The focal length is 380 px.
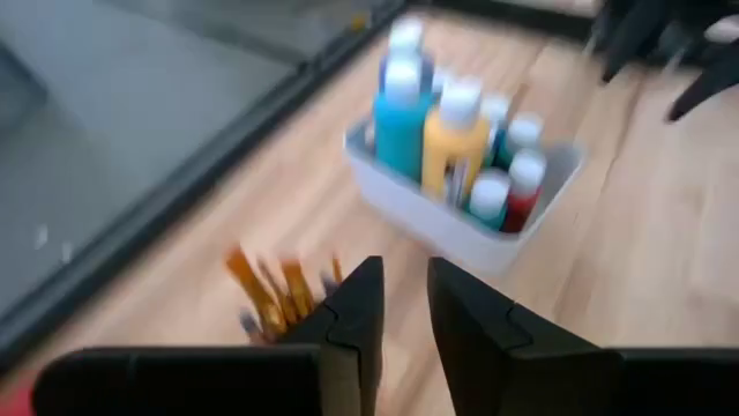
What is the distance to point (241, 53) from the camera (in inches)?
86.62

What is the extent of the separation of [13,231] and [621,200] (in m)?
2.069

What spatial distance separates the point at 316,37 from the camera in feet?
7.354

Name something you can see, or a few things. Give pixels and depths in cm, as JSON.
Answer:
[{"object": "paint bottles", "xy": [401, 130], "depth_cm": 29.6}]

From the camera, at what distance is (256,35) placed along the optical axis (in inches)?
90.77

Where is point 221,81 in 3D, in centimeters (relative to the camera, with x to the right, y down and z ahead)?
(-83.3, -71.4, 204.7)

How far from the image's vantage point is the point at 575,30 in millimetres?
572

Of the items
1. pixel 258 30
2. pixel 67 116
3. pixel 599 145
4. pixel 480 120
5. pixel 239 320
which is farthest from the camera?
pixel 258 30

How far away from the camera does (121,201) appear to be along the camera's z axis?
5.175ft

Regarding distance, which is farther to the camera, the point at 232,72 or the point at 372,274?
the point at 232,72

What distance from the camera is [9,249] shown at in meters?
1.466

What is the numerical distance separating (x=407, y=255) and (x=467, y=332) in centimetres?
30.3

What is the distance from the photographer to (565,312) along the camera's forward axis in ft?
1.083

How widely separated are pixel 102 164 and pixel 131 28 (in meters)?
1.292

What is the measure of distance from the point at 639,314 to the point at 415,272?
0.652ft

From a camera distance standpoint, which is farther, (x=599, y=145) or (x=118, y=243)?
(x=599, y=145)

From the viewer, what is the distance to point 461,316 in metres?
0.075

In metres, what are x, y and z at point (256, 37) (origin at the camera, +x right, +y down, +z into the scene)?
(-0.714, -1.072, 2.296)
